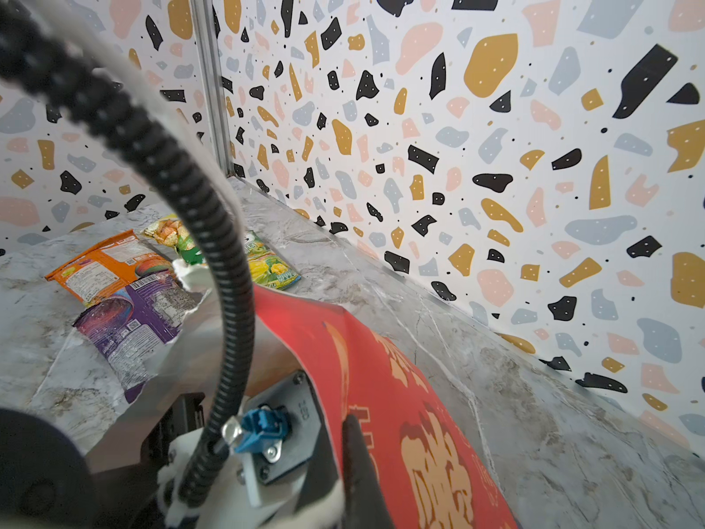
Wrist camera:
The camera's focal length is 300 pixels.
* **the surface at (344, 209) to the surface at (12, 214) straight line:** 602 mm.
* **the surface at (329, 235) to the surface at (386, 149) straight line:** 206 mm.
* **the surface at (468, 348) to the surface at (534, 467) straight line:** 151 mm.
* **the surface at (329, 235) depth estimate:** 626 mm.
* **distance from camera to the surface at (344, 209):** 611 mm.
